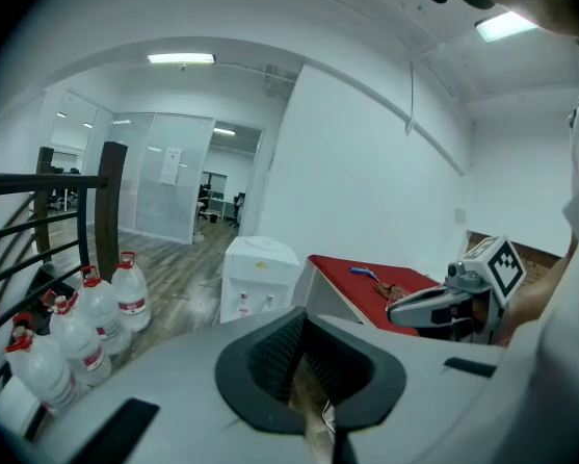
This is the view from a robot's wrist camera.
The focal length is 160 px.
**Could you check which is nearer to the camera, the spot at x=251, y=208 or the spot at x=205, y=176?
A: the spot at x=251, y=208 B: the spot at x=205, y=176**
A

**Depth difference? the spot at x=191, y=220 vs. the spot at x=311, y=258.
A: 9.7 feet B: 5.2 feet C: 2.8 feet**
B

**At what distance from the camera does the spot at x=182, y=144 appear?
A: 15.0 feet B: 7.7 feet C: 29.0 feet D: 4.0 feet**
B

**Compared with the spot at x=213, y=275, is the spot at x=287, y=344 closer to the camera?
A: No B: Yes**
B

**Estimate the distance that separates the spot at x=182, y=144 and the spot at x=213, y=275.
A: 7.8 feet B: 5.5 feet C: 2.7 feet D: 3.9 feet**
A

**I'd like to know the distance between the spot at x=287, y=344 and the spot at x=205, y=176.
A: 24.5 feet B: 12.1 feet C: 17.2 feet D: 34.8 feet**
C

**Find the distance between the spot at x=251, y=208 and the spot at x=311, y=258.
A: 6.2 feet B: 3.5 feet**
A

